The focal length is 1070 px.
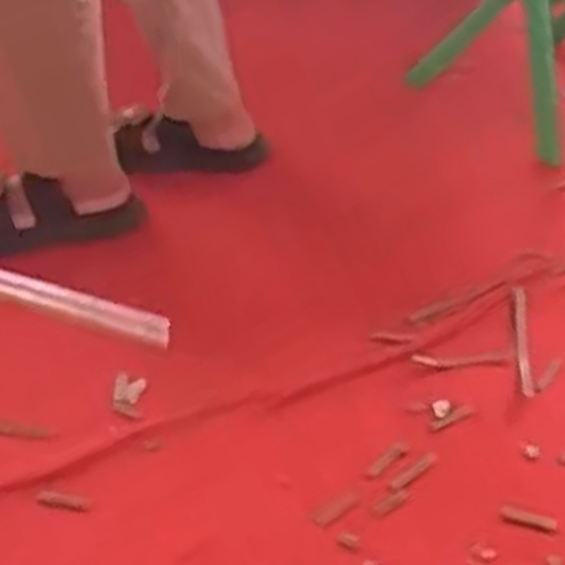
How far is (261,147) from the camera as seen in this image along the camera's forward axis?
1.631 meters

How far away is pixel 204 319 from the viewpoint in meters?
1.458

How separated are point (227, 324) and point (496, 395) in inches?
15.68

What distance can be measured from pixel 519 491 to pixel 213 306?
521 millimetres

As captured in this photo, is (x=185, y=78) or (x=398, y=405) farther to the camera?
(x=185, y=78)

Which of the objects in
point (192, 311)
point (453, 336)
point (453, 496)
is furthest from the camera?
point (192, 311)

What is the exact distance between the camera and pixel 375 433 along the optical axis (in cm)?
118.8

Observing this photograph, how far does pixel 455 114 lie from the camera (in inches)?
69.24

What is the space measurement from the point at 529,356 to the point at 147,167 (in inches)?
25.46

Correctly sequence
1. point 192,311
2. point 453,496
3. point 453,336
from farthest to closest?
point 192,311
point 453,336
point 453,496

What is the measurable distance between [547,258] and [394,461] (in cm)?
46.5

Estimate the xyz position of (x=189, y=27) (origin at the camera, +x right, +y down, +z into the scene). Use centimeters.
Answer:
(-12.7, -34.8, 145.5)

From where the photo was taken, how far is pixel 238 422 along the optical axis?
4.039ft

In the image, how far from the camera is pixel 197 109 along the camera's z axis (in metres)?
1.562

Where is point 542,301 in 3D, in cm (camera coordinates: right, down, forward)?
(33.6, 2.5, 136.6)

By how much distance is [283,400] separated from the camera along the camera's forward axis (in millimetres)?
1234

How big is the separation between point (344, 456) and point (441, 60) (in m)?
0.873

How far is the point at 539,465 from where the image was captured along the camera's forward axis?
114.4 cm

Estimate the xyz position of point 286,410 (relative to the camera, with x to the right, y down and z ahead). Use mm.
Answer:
(5, 145, 1228)

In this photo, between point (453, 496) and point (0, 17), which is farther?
point (0, 17)

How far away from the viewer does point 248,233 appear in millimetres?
1547

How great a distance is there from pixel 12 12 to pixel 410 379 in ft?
2.143

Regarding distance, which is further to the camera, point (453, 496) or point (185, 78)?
point (185, 78)
